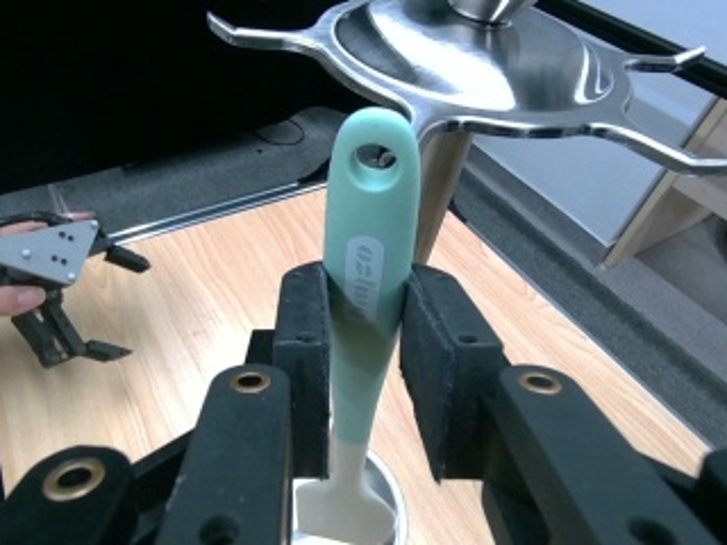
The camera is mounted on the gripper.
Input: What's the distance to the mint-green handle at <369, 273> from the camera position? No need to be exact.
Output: about 0.1 m
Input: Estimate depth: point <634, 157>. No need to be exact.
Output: about 1.4 m
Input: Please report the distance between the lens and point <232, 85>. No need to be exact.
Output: about 1.6 m
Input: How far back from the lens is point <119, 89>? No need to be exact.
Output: about 1.4 m
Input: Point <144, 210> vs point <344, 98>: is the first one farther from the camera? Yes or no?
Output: no
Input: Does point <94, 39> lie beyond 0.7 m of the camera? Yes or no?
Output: yes
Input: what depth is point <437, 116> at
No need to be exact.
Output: about 0.1 m
